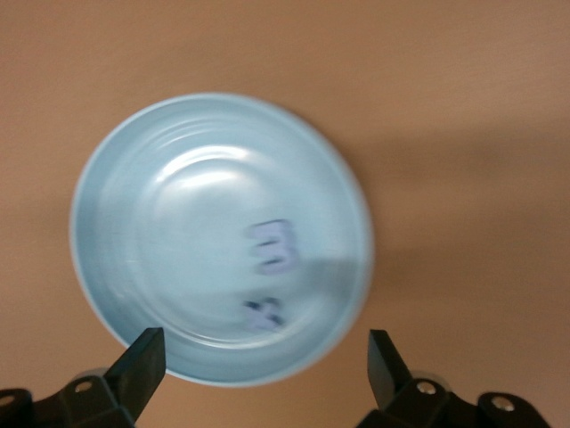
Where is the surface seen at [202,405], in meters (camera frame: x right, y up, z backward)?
(-0.070, -0.154, -0.281)

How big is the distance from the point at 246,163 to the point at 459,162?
0.459 ft

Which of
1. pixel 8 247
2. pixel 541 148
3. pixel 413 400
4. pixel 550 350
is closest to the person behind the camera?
pixel 413 400

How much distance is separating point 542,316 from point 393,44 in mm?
212

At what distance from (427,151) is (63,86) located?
252mm

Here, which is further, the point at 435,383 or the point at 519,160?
the point at 519,160

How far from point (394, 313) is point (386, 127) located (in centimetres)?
13.1

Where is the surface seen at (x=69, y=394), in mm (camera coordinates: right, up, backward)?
(-64, -52, -100)

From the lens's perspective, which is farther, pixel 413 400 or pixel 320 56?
pixel 320 56

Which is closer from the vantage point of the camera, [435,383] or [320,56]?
[435,383]

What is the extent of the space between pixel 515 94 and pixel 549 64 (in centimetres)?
2.4

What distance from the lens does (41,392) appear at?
294 millimetres

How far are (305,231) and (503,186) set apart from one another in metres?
0.13

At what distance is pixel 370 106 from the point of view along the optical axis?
22.3 cm

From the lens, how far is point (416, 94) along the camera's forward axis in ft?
0.72

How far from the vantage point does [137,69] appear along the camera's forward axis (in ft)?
0.76

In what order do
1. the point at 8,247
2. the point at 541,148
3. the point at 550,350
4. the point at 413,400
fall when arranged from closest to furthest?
the point at 413,400, the point at 541,148, the point at 550,350, the point at 8,247

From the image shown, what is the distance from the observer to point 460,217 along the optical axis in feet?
0.76

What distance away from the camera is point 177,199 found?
0.24 metres

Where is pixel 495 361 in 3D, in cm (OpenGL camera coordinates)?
(15.2, -10.5, -25.0)

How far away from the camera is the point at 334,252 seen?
9.20 inches

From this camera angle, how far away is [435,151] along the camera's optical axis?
22.4cm

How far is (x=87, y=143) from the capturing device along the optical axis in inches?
9.66
